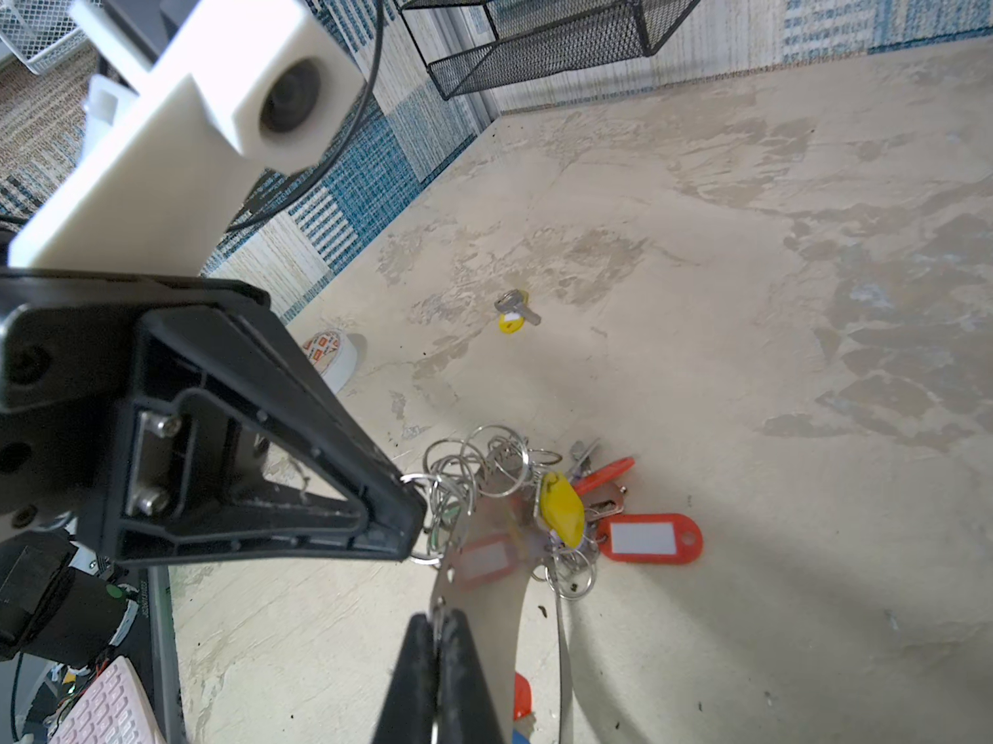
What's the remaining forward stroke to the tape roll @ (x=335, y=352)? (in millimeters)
367
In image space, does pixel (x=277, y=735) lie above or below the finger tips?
below
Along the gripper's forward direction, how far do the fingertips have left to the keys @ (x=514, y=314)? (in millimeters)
310
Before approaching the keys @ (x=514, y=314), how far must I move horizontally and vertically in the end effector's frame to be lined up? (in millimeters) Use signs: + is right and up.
+73, -33
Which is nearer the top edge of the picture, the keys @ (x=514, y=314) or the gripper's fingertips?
the keys @ (x=514, y=314)
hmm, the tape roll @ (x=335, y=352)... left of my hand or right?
left
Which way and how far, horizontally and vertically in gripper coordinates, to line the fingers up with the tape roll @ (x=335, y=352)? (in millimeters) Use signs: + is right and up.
-99, -89
